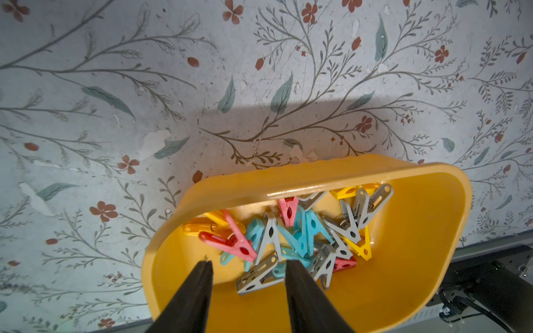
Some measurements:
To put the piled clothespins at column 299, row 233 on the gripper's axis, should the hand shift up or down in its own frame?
Down

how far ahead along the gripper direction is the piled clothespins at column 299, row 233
Around 7.8 cm

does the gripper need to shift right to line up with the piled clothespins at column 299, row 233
Yes

